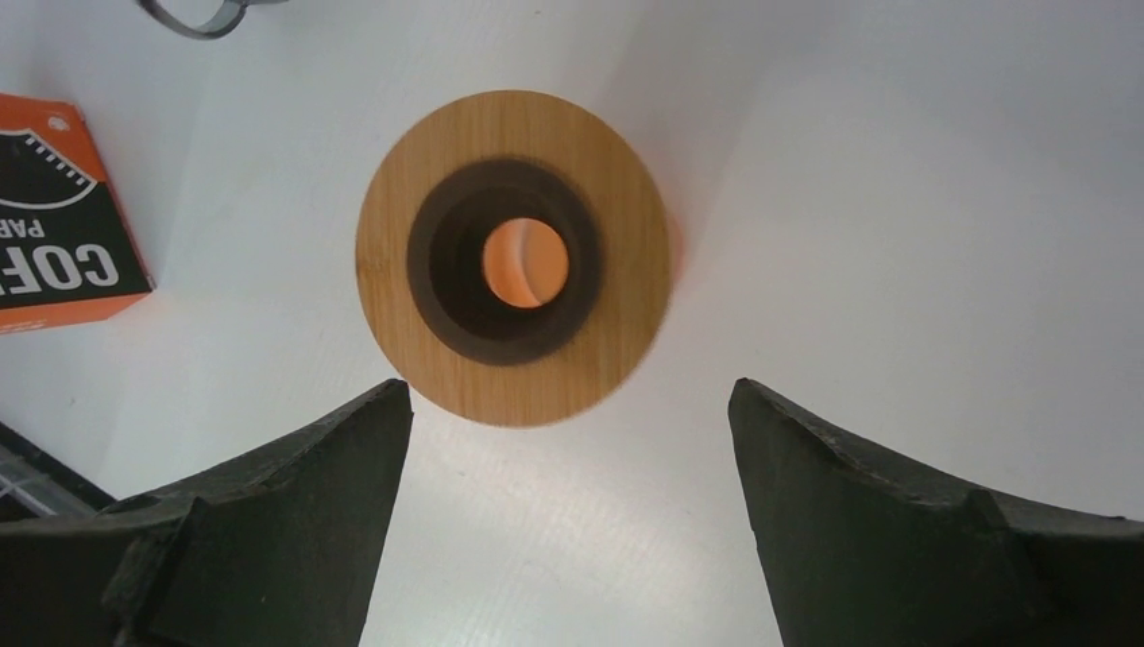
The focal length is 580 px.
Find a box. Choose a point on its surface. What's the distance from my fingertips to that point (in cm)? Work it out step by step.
Where the fingertips would meet: at (570, 389), depth ≈ 14.9 cm
Box: at (73, 275), depth ≈ 34.0 cm
Ahead = object depth - fingertip depth = 34.0 - 14.9 = 19.1 cm
Right of the fingertips ≈ -29.6 cm
Down from the fingertips ≈ -4.5 cm
Distance = √(ahead² + right² + down²) = √(19.1² + (-29.6)² + (-4.5)²) = 35.5 cm
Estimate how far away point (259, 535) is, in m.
0.08
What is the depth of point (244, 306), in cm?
36.6
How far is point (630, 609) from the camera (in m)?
0.33
